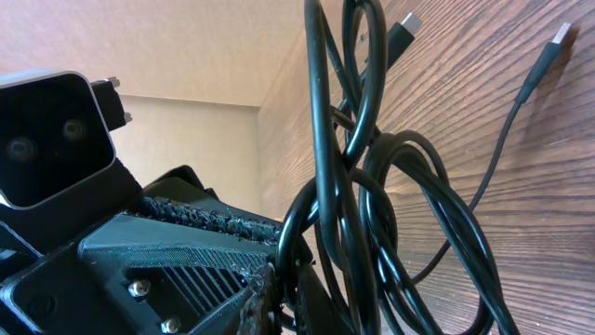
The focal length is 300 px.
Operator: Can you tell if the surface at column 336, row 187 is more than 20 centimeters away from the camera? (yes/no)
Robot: no
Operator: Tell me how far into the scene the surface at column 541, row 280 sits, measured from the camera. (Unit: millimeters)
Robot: 203 millimeters
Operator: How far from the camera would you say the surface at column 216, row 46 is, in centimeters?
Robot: 68.8 centimeters
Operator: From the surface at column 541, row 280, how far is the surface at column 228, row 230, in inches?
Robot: 8.7 inches
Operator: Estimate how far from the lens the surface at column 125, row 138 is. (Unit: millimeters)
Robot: 958 millimeters
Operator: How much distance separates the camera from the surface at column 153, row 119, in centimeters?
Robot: 99.6 centimeters
